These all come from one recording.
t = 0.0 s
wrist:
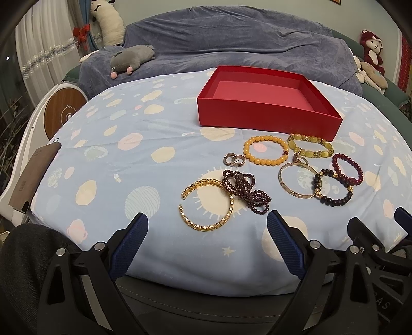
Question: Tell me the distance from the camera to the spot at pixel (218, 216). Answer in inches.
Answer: 6.1

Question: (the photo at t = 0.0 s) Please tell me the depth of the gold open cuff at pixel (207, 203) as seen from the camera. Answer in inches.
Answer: 6.5

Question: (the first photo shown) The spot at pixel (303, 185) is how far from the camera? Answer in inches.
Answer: 6.6

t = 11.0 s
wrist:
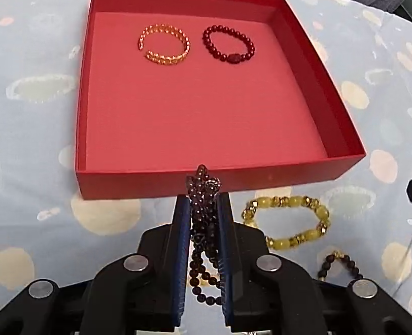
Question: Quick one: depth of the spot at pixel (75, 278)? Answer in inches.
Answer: 8.0

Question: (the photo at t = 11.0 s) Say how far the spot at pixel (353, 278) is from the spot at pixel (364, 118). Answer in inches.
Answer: 8.0

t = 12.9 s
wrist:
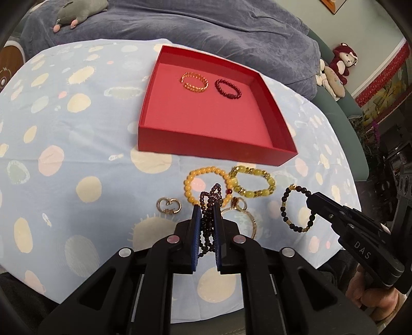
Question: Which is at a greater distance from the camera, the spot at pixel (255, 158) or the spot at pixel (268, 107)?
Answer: spot at pixel (268, 107)

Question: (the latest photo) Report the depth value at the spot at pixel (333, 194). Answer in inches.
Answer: 12.8

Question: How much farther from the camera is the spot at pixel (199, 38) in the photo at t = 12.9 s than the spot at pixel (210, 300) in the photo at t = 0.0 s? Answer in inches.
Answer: 20.9

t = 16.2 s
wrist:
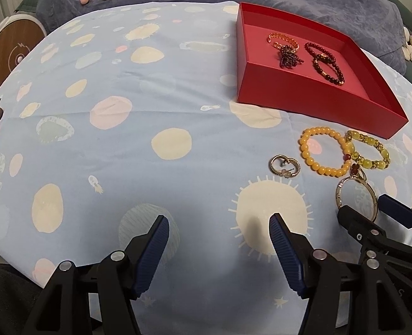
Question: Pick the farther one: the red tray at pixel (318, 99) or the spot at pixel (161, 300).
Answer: red tray at pixel (318, 99)

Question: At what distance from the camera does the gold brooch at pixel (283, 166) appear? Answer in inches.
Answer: 6.4

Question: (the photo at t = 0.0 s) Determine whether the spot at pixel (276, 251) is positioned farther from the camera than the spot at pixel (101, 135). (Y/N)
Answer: N

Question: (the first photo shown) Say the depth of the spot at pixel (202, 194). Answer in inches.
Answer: 6.8

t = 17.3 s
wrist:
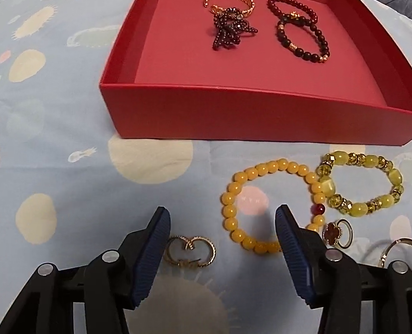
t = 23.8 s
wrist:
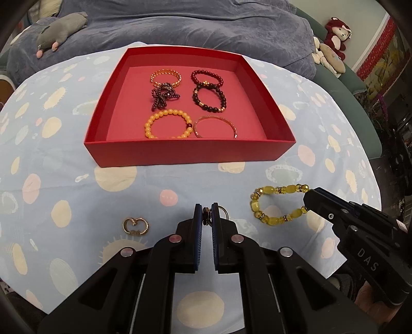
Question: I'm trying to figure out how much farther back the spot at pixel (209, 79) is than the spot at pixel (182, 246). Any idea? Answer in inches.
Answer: 8.1

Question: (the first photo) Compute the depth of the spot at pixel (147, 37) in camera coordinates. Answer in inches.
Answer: 42.0

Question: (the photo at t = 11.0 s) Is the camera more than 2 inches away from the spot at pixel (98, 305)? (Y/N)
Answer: Y

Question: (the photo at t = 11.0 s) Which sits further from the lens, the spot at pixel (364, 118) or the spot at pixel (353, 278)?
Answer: spot at pixel (364, 118)

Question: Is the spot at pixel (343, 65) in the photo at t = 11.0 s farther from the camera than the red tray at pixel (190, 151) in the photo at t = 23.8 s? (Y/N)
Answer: Y

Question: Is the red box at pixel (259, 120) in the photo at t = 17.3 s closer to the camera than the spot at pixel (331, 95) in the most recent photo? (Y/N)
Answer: Y

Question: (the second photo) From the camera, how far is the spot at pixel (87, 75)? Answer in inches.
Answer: 10.3

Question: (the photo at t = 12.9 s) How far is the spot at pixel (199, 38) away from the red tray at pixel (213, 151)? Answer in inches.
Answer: 31.3

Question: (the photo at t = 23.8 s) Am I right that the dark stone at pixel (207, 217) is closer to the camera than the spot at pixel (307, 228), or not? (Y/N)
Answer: Y

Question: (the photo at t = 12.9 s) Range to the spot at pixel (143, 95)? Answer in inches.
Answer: 9.2

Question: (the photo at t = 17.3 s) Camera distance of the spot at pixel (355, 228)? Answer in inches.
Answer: 5.3

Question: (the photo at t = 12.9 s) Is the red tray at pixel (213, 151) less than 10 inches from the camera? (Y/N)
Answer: Y

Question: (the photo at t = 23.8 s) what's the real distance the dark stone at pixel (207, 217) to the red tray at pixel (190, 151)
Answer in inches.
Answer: 2.8

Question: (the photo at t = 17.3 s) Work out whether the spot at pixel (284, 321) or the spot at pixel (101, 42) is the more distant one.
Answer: spot at pixel (101, 42)

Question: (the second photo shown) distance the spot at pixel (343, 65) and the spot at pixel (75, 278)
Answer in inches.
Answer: 16.4

